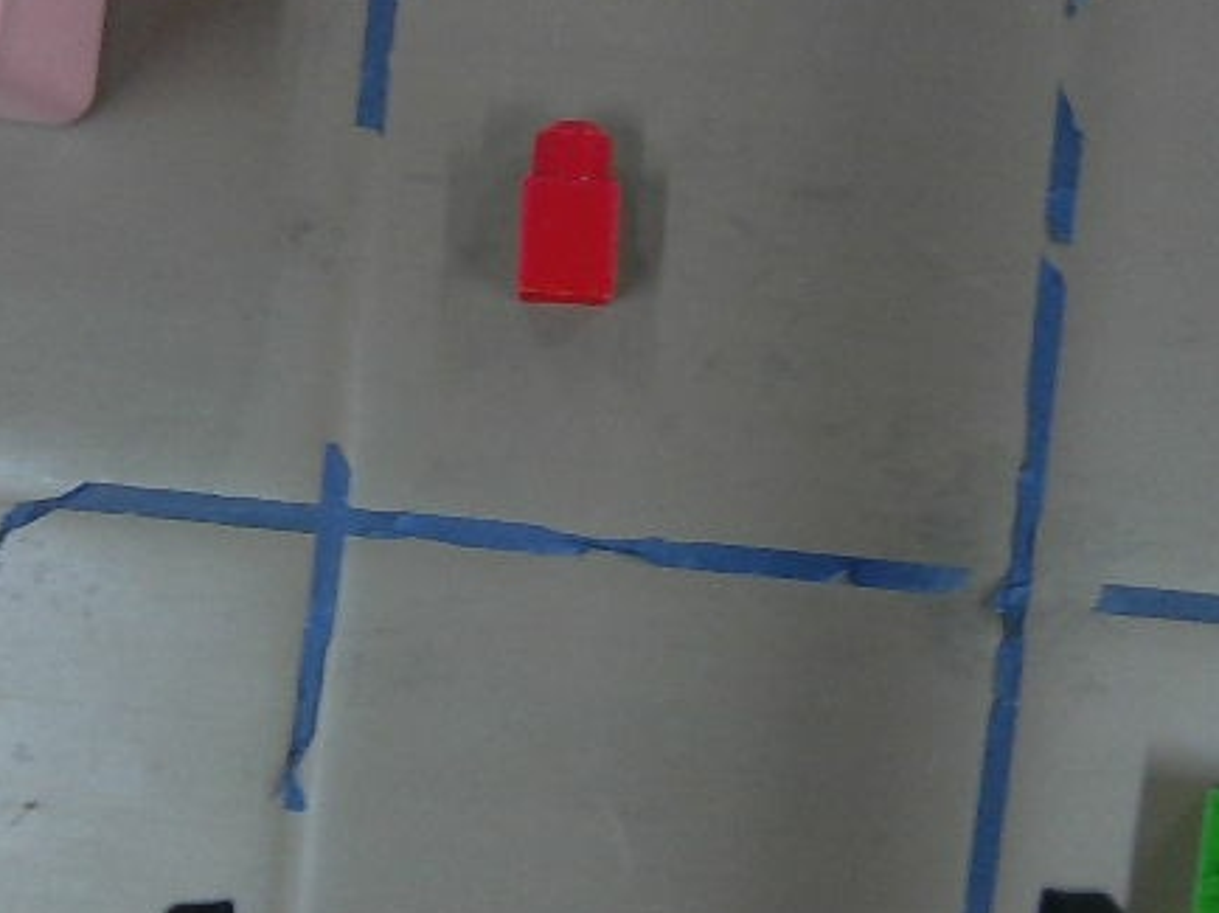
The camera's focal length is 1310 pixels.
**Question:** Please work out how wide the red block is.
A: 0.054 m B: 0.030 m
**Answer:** B

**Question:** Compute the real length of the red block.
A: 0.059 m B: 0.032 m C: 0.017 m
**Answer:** A

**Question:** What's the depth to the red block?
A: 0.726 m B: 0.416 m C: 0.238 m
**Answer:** B

